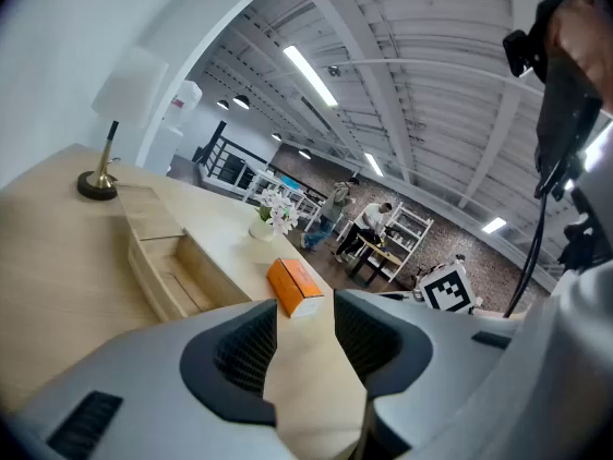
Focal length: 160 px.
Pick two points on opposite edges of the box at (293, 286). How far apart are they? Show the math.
Physical size ≈ 17.4 cm
Opposite edges: (275, 260), (311, 313)
Apparent size = √((311 - 275)² + (313 - 260)²) = 64 px
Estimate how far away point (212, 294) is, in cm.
27.5
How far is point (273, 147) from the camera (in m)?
5.152
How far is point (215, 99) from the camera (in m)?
4.107
